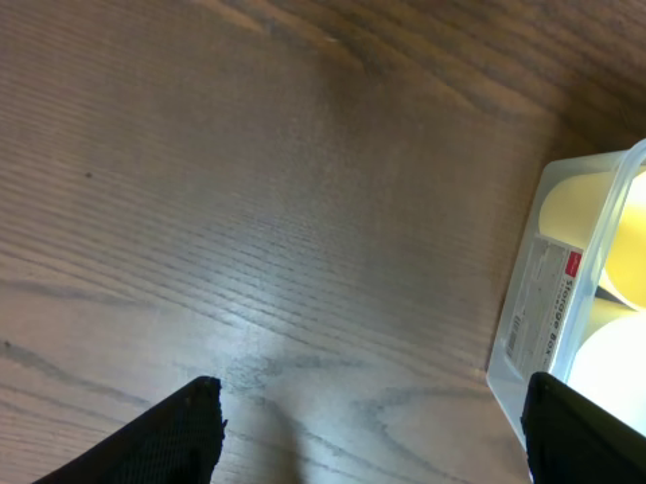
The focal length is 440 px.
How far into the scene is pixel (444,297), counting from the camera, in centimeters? About 29.0 cm.
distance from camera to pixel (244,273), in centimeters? 28.6 cm from the camera.
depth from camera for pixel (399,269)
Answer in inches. Pixel (399,269) sits about 11.3 in away.
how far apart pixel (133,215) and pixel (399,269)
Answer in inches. I'd say 6.7 in.
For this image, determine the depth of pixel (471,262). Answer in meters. 0.285 m, roughly.
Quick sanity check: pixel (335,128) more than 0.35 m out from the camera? no
